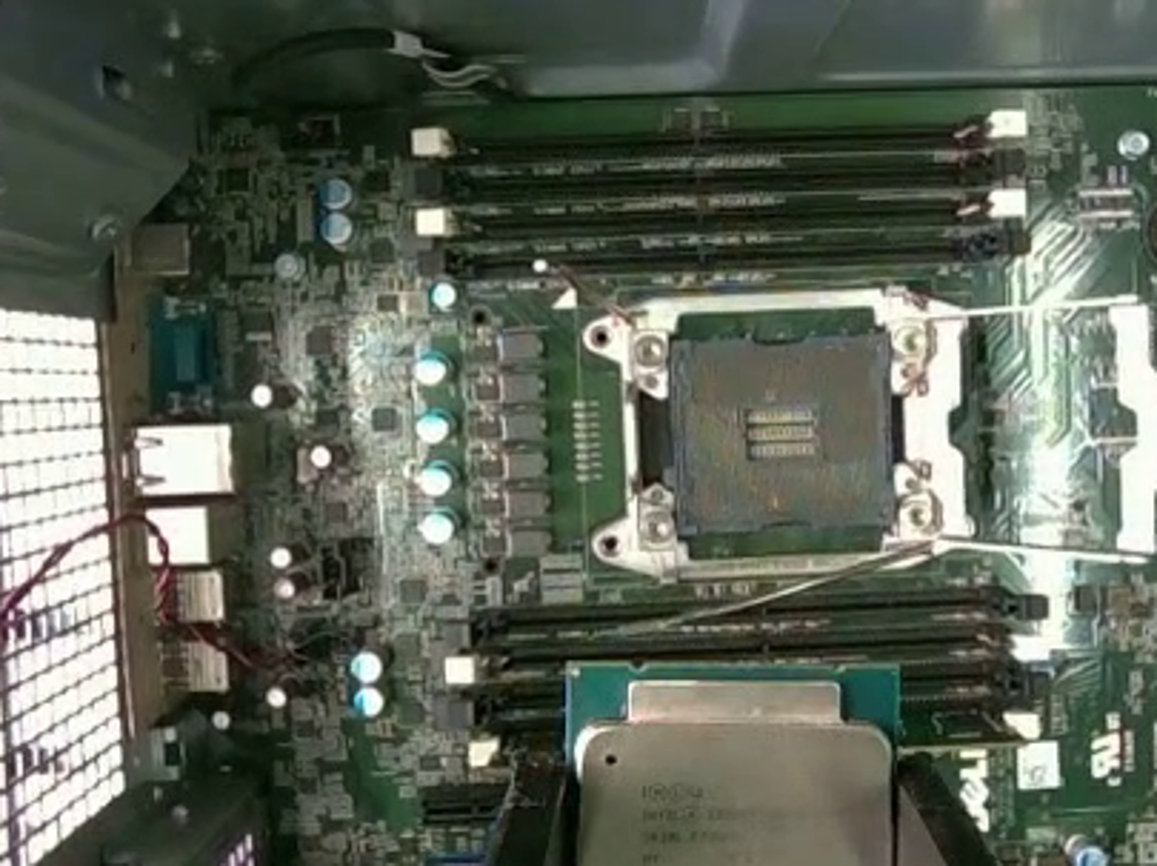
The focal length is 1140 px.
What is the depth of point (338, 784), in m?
0.306
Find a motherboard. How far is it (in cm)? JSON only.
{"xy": [332, 372], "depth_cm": 30.3}
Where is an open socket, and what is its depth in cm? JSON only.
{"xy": [775, 444], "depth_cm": 30.4}
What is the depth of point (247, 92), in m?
0.277
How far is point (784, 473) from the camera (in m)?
0.304
